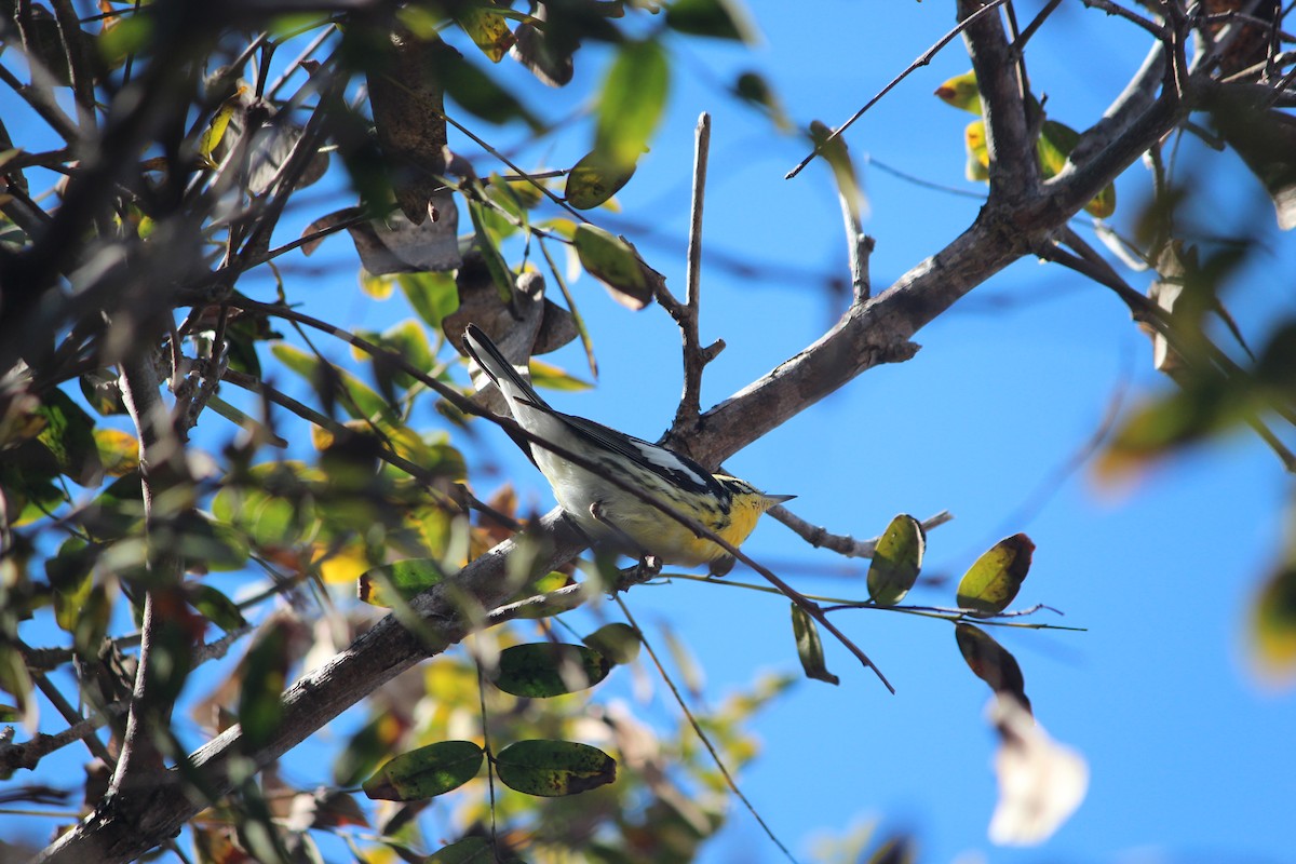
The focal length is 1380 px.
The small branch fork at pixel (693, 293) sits 44.5 cm from the camera.
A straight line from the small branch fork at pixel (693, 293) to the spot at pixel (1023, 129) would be 11.8 cm long.
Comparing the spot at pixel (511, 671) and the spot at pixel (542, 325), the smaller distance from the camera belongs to the spot at pixel (511, 671).
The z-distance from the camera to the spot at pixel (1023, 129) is 44.1 cm.
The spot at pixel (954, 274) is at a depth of 43.7 cm.
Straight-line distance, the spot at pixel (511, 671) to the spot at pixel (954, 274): 18.8 cm.
